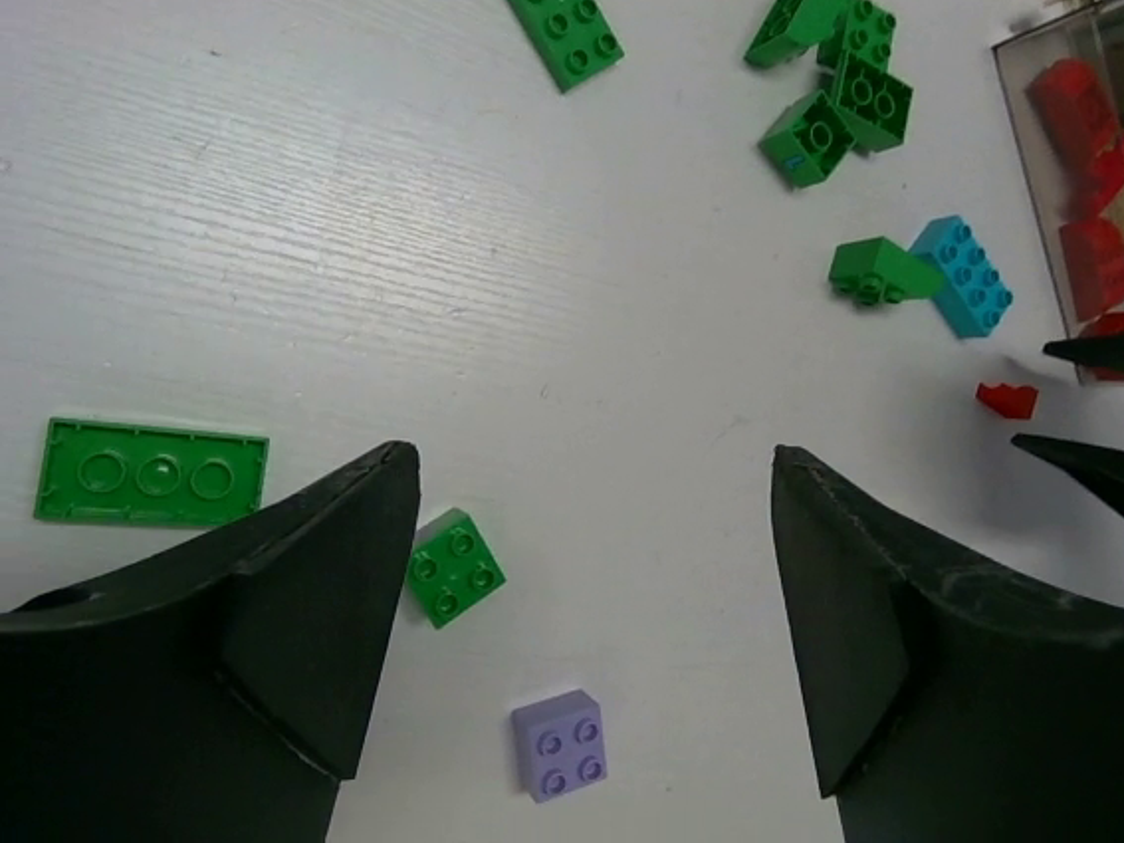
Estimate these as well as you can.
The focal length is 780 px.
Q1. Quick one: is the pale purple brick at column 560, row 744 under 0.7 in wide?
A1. nope

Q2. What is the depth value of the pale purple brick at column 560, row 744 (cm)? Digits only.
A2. 30.7

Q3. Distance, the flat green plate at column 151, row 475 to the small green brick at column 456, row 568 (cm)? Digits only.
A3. 10.7

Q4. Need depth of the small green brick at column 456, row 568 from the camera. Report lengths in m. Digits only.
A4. 0.290

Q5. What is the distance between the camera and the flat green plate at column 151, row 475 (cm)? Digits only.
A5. 25.4

